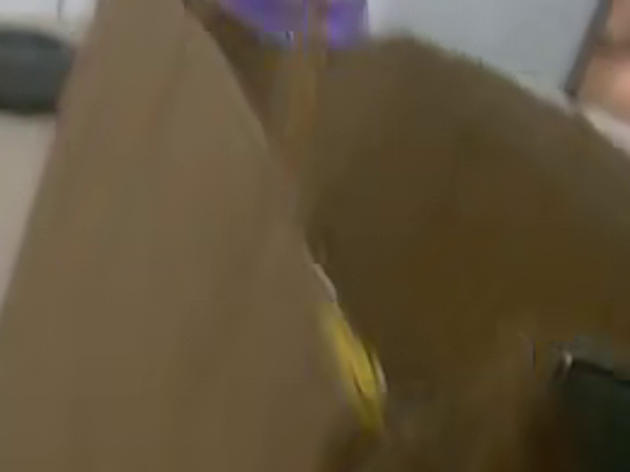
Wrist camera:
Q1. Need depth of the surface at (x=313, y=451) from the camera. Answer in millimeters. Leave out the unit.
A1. 86

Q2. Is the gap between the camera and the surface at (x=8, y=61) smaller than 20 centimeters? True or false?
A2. False.

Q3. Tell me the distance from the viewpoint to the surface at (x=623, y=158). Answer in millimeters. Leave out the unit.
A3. 154

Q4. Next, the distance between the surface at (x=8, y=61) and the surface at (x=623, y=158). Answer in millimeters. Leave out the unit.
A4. 443

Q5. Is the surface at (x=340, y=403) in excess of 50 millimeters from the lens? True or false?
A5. True.

